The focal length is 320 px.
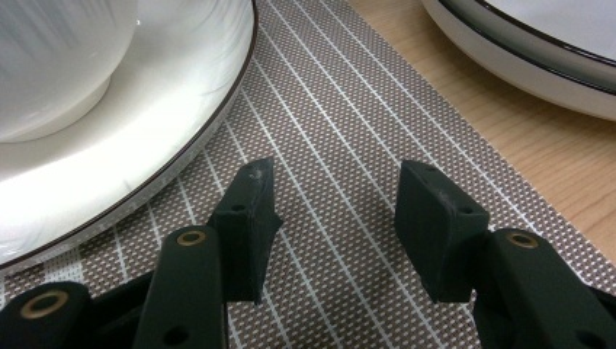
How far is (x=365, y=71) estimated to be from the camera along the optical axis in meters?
0.146

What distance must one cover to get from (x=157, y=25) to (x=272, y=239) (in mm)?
125

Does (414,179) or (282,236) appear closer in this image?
(414,179)

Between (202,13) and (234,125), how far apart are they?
62 millimetres

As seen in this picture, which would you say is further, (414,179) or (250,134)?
(250,134)

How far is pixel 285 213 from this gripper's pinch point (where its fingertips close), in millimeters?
19

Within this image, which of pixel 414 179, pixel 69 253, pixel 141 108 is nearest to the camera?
pixel 414 179

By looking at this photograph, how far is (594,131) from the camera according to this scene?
12.8 cm

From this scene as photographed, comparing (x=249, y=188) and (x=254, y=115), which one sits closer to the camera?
(x=249, y=188)

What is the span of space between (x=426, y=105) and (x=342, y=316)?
3.65 inches

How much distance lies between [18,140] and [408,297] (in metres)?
0.148

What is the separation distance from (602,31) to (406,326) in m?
0.161

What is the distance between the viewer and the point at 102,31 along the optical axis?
0.092 m

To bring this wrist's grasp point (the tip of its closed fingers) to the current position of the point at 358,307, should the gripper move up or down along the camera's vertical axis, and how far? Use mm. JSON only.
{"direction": "down", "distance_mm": 32}

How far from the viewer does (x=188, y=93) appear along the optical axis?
0.423 feet

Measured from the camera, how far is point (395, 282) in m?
0.098

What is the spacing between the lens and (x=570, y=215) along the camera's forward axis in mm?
109

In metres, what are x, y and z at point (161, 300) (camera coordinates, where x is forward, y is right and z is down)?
(0.048, -0.022, 0.019)

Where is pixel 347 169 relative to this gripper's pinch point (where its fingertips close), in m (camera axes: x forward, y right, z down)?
(0.006, 0.005, -0.010)

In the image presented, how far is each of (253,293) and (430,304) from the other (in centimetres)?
5.7

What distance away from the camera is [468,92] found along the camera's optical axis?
140 millimetres

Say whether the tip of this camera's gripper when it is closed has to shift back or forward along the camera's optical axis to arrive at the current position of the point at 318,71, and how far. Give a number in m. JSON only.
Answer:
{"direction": "forward", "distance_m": 0.033}

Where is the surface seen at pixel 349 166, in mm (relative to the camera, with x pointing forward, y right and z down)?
(120, 16, -3)

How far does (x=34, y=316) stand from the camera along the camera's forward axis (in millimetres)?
45

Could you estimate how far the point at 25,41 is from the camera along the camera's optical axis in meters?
0.074

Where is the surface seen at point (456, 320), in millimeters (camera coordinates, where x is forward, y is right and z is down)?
(93, 44, 43)

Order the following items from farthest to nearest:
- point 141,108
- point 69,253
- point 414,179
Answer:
point 141,108
point 69,253
point 414,179
